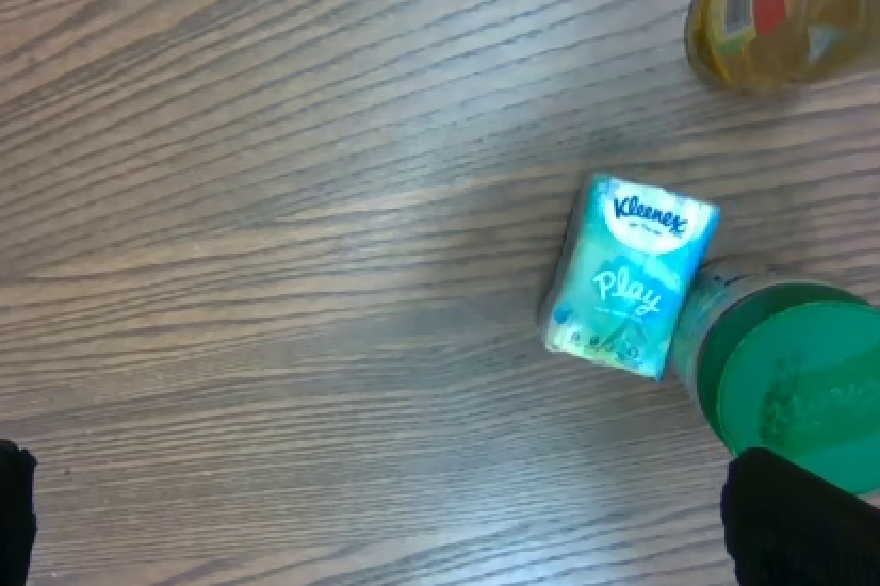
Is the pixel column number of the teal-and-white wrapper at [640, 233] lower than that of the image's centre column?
no
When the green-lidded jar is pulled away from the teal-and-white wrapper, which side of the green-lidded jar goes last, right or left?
left
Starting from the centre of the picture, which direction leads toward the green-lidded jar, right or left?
right
